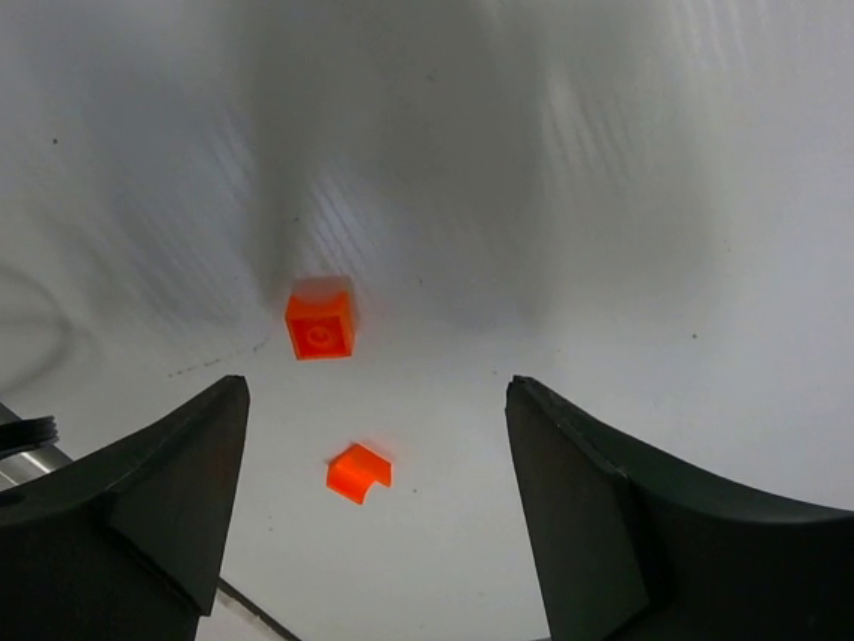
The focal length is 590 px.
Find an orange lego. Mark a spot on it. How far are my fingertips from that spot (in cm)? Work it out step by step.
Where the fingertips would meet: at (374, 389), depth ≈ 14.9 cm
Orange lego: at (360, 468), depth ≈ 19.9 cm
Ahead = object depth - fingertip depth = 19.9 - 14.9 = 5.0 cm
Right of the fingertips ≈ -0.6 cm
Down from the fingertips ≈ 3.4 cm
Straight-line distance = √(ahead² + right² + down²) = √(5.0² + (-0.6)² + 3.4²) = 6.1 cm
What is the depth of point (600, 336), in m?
0.167
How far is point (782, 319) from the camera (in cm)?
16.1
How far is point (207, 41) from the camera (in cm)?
12.2
